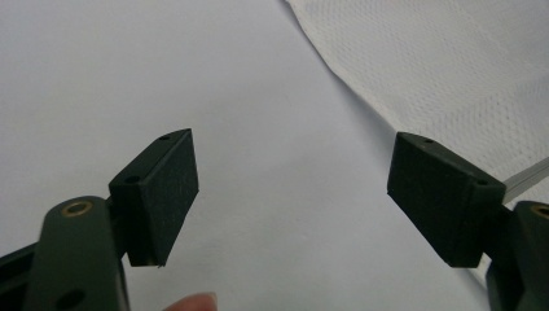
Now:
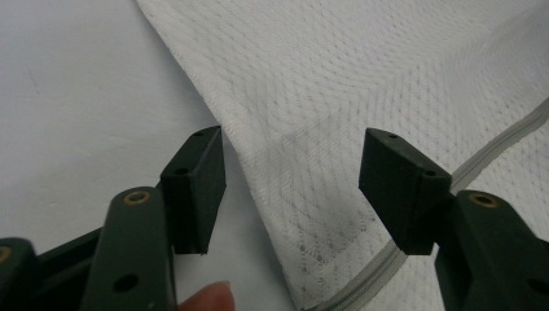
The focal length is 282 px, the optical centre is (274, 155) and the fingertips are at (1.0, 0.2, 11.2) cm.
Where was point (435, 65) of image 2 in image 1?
[510, 93]
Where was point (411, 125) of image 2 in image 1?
[490, 134]
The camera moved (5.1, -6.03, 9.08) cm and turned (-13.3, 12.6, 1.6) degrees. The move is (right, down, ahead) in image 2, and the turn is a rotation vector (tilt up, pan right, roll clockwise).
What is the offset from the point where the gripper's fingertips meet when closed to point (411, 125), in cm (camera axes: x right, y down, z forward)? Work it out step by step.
Same point in image 1: (490, 134)
Lens distortion: small
Without the rotation = (490, 134) rotated by (13.3, -12.6, -1.6) degrees = (410, 68)
Disparity in y = 68 - 125 = -57 px
Pixels from centre = 68 - 155 = -87 px
Depth = (focal length × move down - pixels from centre × move ahead) / disparity = (282 × (-6.03) - (-87) × 9.08) / (-57) = (-1700.46 - (-789.96)) / (-57) = -910.5 / (-57) = 16.0 cm
Right of the camera = (x - centre x) × depth / focal length = (411 - 274) × 16.0 / 282 = 7.8 cm
Down from the camera = (y - centre y) × depth / focal length = (125 - 155) × 16.0 / 282 = -1.7 cm
Offset = (right, down, depth) - fingertips = (7.8, -1.7, 16.0) - (1.0, 0.2, 11.2) = (6.8, -1.9, 4.8) cm
Between the fingers? no
